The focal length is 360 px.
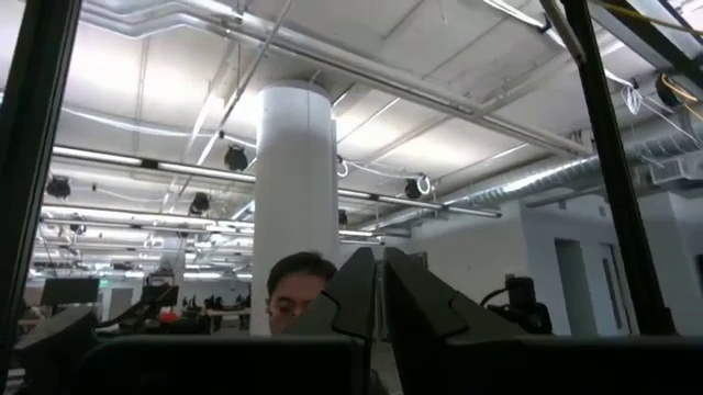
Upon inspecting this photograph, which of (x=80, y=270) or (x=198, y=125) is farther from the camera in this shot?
(x=80, y=270)

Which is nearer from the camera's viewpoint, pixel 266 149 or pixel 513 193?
pixel 266 149

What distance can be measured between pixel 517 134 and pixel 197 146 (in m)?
3.544

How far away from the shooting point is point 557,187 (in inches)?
194.53

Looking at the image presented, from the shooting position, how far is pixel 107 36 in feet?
8.584

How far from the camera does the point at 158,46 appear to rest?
2733mm

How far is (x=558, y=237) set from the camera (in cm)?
545.5

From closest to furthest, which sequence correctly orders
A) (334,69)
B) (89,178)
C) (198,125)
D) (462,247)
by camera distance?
(334,69), (198,125), (89,178), (462,247)

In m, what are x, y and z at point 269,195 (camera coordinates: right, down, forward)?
(-0.653, -0.046, 2.978)

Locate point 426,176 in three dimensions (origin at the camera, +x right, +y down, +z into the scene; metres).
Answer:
(1.186, -0.381, 5.377)

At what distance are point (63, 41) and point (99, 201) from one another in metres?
6.046

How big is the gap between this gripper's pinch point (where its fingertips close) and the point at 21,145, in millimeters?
254

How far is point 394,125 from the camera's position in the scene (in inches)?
157.45

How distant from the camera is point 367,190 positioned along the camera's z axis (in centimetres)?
561.8

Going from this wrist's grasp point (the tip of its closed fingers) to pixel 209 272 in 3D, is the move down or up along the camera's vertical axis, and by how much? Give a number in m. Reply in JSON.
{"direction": "down", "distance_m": 1.077}

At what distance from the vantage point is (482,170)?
5.198 meters

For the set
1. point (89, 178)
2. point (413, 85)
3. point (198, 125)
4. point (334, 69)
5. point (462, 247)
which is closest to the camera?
point (334, 69)

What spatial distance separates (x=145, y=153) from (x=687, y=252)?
21.833ft

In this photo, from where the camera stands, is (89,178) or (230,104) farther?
(89,178)

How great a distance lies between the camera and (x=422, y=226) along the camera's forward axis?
6190 millimetres

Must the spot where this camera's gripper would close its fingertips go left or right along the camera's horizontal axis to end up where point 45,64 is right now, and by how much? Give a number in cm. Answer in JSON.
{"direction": "left", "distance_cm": 22.0}

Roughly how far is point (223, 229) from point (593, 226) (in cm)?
593.3

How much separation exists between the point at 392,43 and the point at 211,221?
384.9 centimetres

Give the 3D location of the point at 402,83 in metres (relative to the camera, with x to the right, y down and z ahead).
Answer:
(0.452, -0.974, 2.950)

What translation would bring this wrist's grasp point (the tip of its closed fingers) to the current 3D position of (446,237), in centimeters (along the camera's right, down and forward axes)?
(162.5, 58.3, 580.9)

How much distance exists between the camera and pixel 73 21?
10.44 inches

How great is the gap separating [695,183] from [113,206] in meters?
7.837
